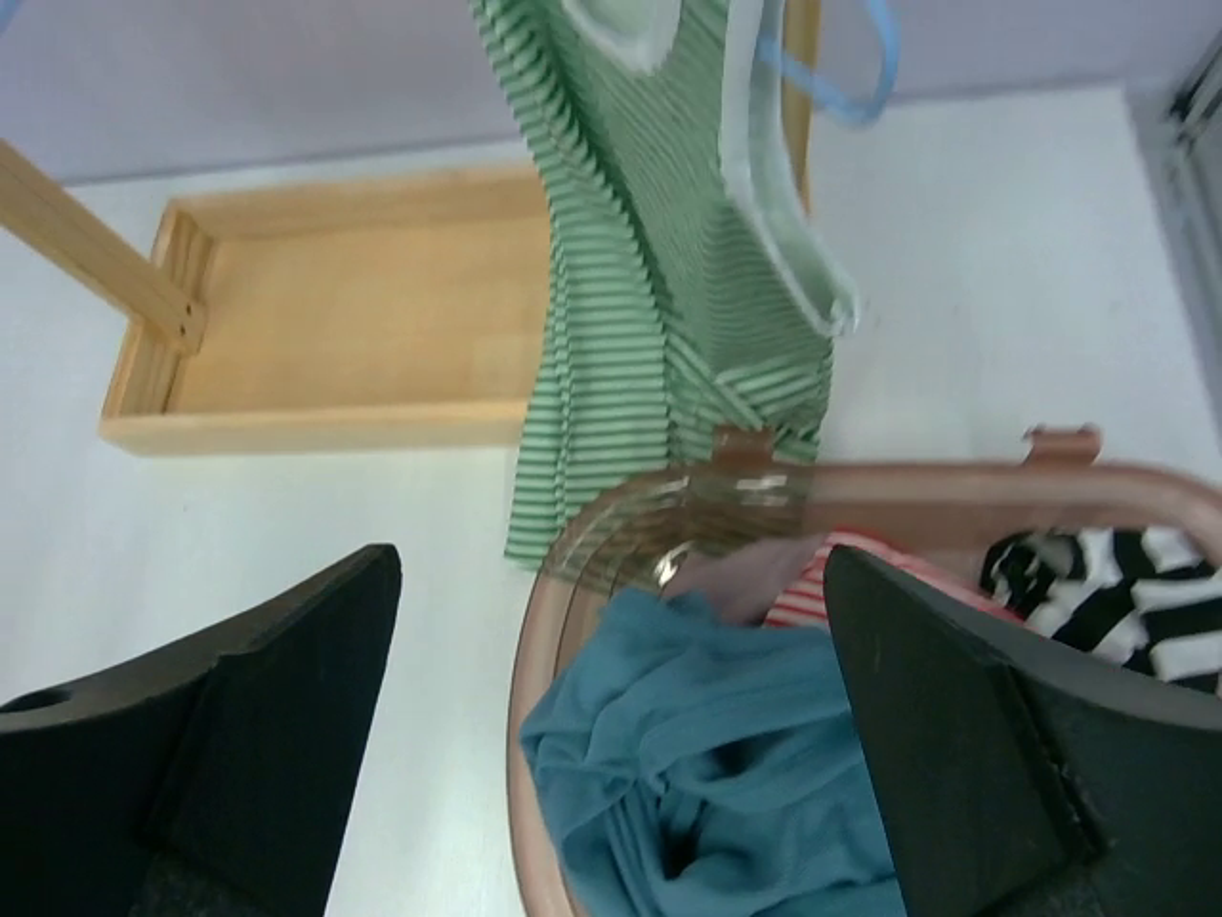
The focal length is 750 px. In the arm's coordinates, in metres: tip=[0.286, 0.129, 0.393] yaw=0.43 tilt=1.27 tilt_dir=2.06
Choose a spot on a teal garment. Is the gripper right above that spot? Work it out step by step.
Teal garment: pixel (694, 749)
Spot straight below the gripper: (695, 687)
Error right in the image ≈ -0.002 m
Error up in the image ≈ -0.026 m
Image right, in the arm's axes = (cos(yaw), sin(yaw)) = (cos(0.43), sin(0.43)) = (0.909, 0.417)
Image up, in the arm's axes = (-sin(yaw), cos(yaw)) = (-0.417, 0.909)
Move = error right * image right + error up * image up = -0.002 * (0.909, 0.417) + (-0.026) * (-0.417, 0.909) = (0.009, -0.024) m
Target = tip + move = (0.286, 0.129) + (0.009, -0.024) = (0.295, 0.105) m
Distance to move = sqrt(0.009^2 + (-0.024)^2) = 0.026 m
Lined up (within 0.02 m)? 0.026 >= 0.02, so no
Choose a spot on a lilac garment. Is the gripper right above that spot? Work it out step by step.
Lilac garment: pixel (745, 581)
Spot straight below the gripper: (695, 687)
Error right in the image ≈ 0.026 m
Error up in the image ≈ 0.074 m
Image right, in the arm's axes = (cos(yaw), sin(yaw)) = (cos(0.43), sin(0.43)) = (0.909, 0.417)
Image up, in the arm's axes = (-sin(yaw), cos(yaw)) = (-0.417, 0.909)
Move = error right * image right + error up * image up = 0.026 * (0.909, 0.417) + 0.074 * (-0.417, 0.909) = (-0.007, 0.078) m
Target = tip + move = (0.286, 0.129) + (-0.007, 0.078) = (0.279, 0.207) m
Distance to move = sqrt((-0.007)^2 + 0.078^2) = 0.078 m
Lined up (within 0.02 m)? 0.078 >= 0.02, so no
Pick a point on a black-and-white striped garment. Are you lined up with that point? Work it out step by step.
Black-and-white striped garment: pixel (1131, 597)
Spot straight below the gripper: (695, 687)
Error right in the image ≈ 0.236 m
Error up in the image ≈ 0.052 m
Image right, in the arm's axes = (cos(yaw), sin(yaw)) = (cos(0.43), sin(0.43)) = (0.909, 0.417)
Image up, in the arm's axes = (-sin(yaw), cos(yaw)) = (-0.417, 0.909)
Move = error right * image right + error up * image up = 0.236 * (0.909, 0.417) + 0.052 * (-0.417, 0.909) = (0.193, 0.146) m
Target = tip + move = (0.286, 0.129) + (0.193, 0.146) = (0.479, 0.275) m
Distance to move = sqrt(0.193^2 + 0.146^2) = 0.242 m
Lined up (within 0.02 m)? 0.242 >= 0.02, so no
